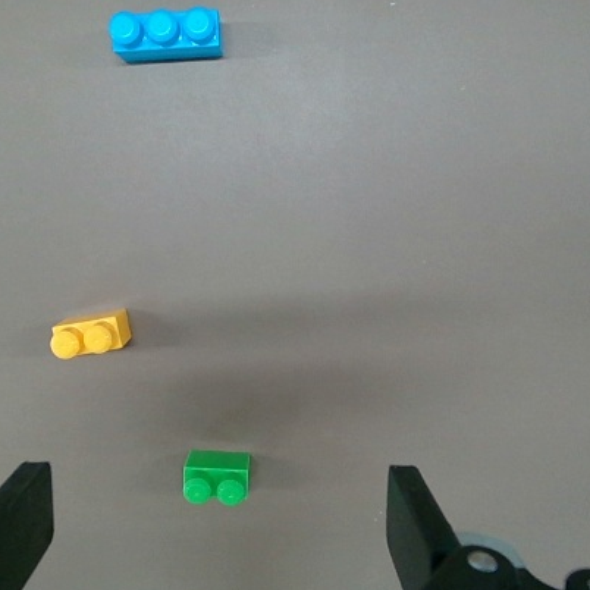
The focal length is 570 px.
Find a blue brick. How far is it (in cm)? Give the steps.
Pixel: (163, 35)
Opposite edges: (112, 38), (219, 31)
Apparent span = √((219 − 112)² + (38 − 31)²) = 107 px
True span ≈ 9.2 cm
Depth = focal length × true span / apparent span = 570 × 9.2 / 107 = 49.0 cm
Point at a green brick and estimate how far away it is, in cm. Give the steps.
Pixel: (216, 473)
Opposite edges: (183, 476), (248, 479)
Apparent span = √((248 − 183)² + (479 − 476)²) = 65 px
True span ≈ 6.2 cm
Depth = focal length × true span / apparent span = 570 × 6.2 / 65 = 54.4 cm
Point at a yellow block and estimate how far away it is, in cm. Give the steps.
Pixel: (99, 333)
Opposite edges: (51, 342), (130, 327)
Apparent span = √((130 − 51)² + (342 − 327)²) = 80 px
True span ≈ 7.3 cm
Depth = focal length × true span / apparent span = 570 × 7.3 / 80 = 52.0 cm
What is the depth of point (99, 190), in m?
0.552
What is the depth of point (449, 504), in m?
0.586
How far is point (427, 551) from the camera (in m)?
0.115
